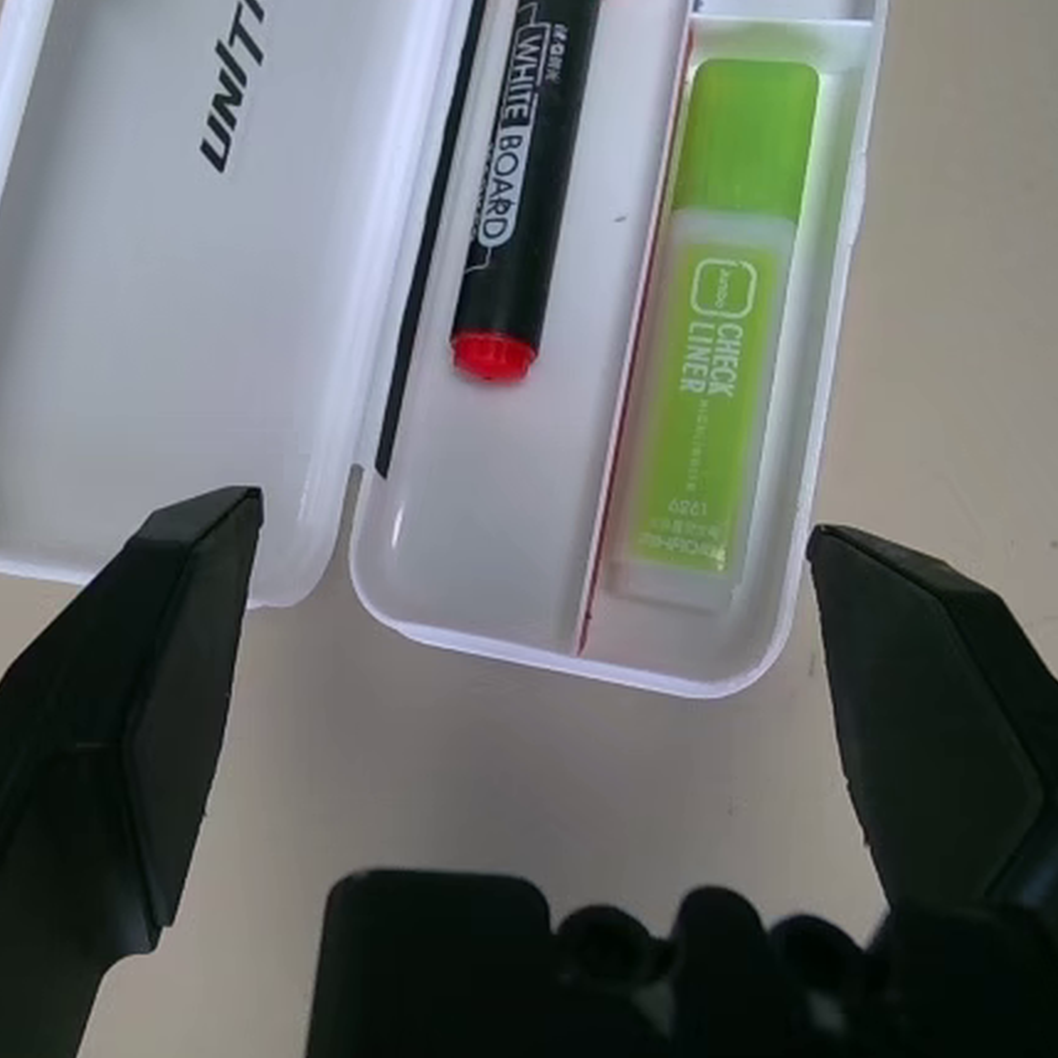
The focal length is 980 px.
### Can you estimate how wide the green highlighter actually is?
about 25 millimetres

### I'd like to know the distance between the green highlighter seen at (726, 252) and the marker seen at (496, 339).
about 48 millimetres

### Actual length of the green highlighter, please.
about 113 millimetres

